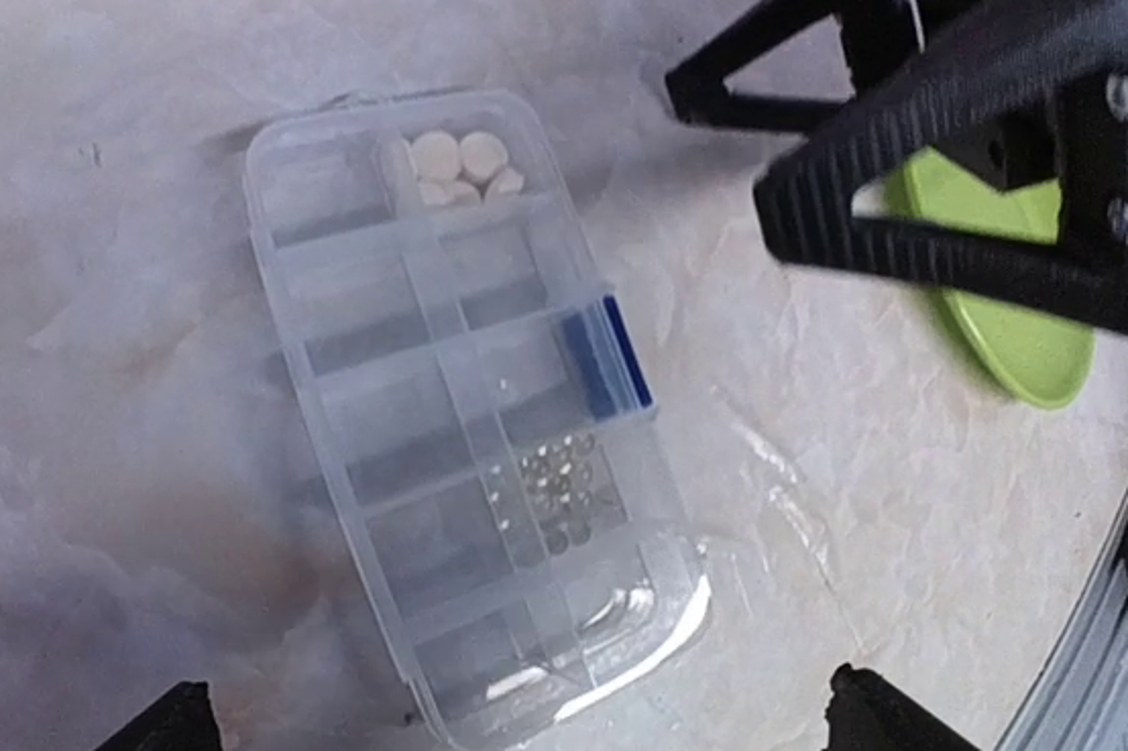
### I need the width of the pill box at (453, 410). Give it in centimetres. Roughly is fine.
Looks like 7cm.

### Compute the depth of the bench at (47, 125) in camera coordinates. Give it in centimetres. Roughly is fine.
13cm, roughly.

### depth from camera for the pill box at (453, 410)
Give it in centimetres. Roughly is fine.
That's 15cm.

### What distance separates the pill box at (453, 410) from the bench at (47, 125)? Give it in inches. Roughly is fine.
I get 4in.

